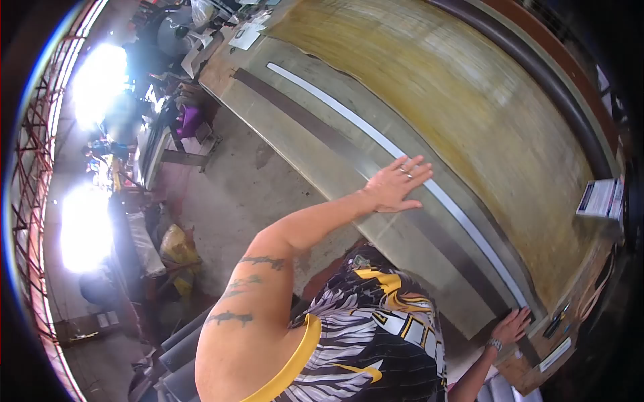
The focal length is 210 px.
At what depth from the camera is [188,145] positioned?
2171 millimetres

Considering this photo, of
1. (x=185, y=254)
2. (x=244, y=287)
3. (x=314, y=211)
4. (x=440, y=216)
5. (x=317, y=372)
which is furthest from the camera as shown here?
(x=185, y=254)

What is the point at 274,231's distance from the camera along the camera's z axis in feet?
1.162

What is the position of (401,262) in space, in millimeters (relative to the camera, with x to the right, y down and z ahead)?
(199, 139, 496)

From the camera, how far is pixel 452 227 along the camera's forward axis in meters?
0.438

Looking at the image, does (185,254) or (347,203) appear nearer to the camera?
(347,203)

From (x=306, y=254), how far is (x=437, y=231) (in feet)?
3.945

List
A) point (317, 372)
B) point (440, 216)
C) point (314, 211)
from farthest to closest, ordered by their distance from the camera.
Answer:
point (440, 216)
point (314, 211)
point (317, 372)

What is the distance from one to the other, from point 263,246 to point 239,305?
0.127m

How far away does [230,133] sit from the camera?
5.731 feet

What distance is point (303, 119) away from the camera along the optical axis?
1.850 feet

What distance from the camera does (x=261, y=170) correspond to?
62.93 inches

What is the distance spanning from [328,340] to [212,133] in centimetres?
223.5

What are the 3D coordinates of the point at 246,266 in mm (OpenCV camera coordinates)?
(-113, 84, 276)

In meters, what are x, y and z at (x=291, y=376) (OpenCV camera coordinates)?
(-0.031, 0.159, 0.146)

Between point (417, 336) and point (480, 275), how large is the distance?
0.335 m

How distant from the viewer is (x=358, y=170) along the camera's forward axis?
0.519 meters

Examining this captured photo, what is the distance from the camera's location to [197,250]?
2.103 meters

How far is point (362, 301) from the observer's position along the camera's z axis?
0.348m

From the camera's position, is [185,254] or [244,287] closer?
[244,287]

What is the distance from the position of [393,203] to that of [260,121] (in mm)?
496

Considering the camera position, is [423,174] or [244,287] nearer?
[244,287]

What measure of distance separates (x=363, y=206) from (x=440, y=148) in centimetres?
25.2
